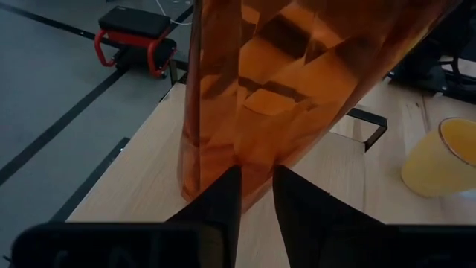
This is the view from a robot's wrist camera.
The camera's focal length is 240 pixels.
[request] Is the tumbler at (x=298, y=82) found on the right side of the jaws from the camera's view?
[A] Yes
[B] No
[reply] A
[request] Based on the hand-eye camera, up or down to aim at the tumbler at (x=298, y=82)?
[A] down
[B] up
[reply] B
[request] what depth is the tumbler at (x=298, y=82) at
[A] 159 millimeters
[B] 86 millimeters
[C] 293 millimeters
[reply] B
